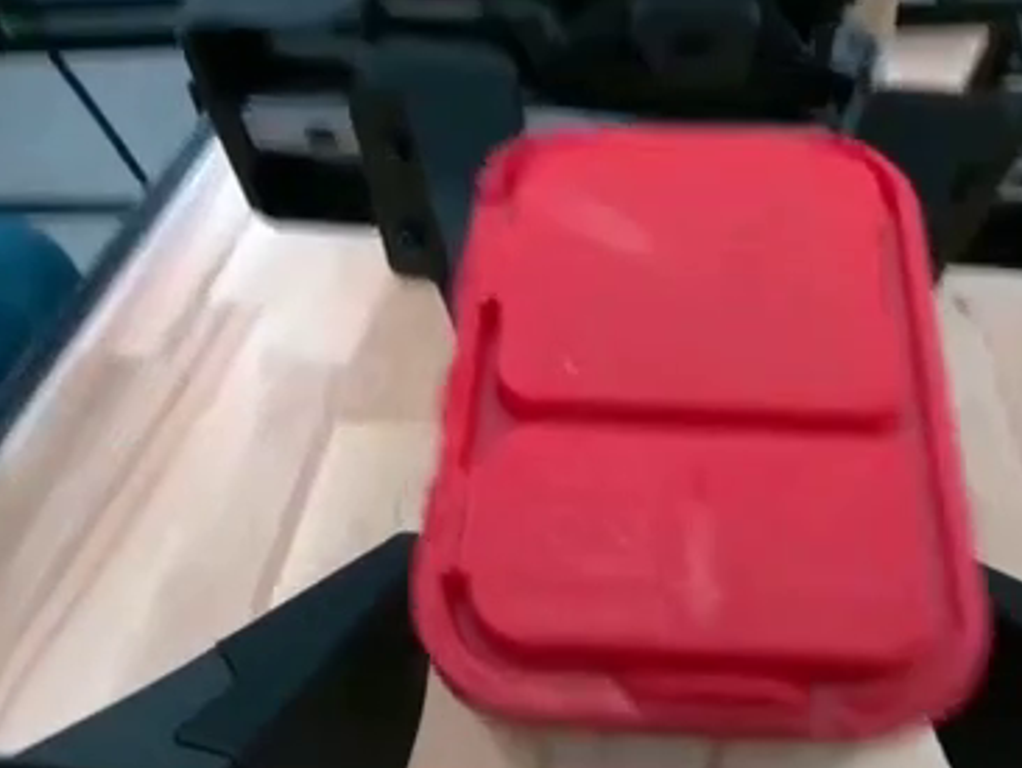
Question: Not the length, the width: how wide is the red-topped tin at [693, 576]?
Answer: 0.045 m

